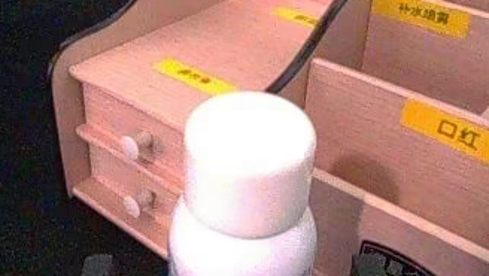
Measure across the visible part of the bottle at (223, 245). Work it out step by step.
Real span ≈ 4.2 cm
Endpoints: (169, 245), (316, 245)
Apparent span = 316 − 169 = 147 px
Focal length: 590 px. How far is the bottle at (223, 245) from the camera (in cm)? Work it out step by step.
Distance = focal length × real span / apparent span = 590 × 4.2 / 147 = 16.9 cm
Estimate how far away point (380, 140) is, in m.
0.266
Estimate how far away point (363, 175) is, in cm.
28.0
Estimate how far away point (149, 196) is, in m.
0.308
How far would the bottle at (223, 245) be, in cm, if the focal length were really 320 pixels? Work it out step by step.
Distance = focal length × real span / apparent span = 320 × 4.2 / 147 = 9.1 cm
